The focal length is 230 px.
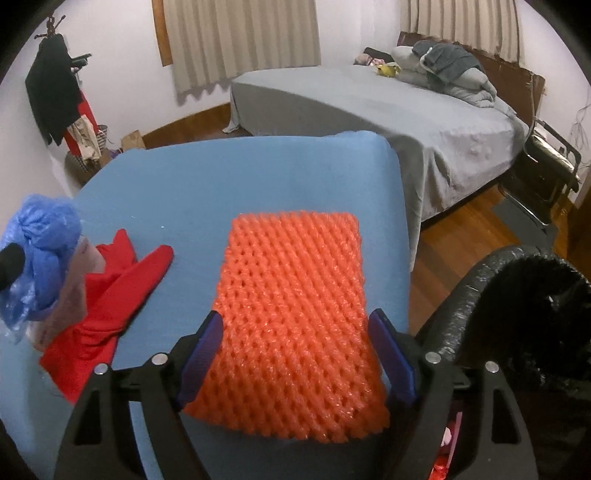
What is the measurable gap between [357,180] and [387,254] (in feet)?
0.318

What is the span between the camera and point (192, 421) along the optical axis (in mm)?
94

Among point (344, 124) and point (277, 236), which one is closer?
point (277, 236)

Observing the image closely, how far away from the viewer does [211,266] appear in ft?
0.543

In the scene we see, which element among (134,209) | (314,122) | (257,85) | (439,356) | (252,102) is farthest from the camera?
(252,102)

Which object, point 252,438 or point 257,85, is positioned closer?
point 252,438

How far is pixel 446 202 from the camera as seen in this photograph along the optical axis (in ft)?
2.278

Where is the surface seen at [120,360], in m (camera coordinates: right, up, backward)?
(-0.130, -0.080, -0.116)

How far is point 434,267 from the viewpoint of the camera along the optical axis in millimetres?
734

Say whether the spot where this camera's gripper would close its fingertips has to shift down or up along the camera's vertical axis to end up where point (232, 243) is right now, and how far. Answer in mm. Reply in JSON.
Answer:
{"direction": "up", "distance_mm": 43}

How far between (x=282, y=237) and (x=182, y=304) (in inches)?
3.42

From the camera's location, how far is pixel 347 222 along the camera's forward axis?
6.40 inches

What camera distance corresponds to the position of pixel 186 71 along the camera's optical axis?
1.425 metres

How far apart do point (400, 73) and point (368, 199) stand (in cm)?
181.6

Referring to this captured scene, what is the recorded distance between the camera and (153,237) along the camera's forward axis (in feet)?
0.632

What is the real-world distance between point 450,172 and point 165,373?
31.39 inches

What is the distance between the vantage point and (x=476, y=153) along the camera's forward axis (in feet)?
2.079

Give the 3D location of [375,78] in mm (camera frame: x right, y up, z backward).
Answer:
(518, 1133, -1093)

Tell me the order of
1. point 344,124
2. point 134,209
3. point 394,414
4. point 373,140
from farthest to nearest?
point 344,124, point 373,140, point 134,209, point 394,414

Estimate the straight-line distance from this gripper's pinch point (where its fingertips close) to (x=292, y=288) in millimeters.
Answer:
16

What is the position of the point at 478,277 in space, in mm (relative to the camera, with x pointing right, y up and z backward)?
(133, -19, -125)

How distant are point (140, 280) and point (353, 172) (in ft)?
0.751

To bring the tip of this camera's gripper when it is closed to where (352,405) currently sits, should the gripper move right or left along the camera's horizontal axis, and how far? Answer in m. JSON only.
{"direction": "right", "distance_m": 0.026}

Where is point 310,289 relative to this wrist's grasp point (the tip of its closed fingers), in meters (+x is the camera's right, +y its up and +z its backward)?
(0.007, 0.015, -0.001)

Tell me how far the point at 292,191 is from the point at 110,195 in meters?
0.304

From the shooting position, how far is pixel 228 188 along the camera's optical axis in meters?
0.229
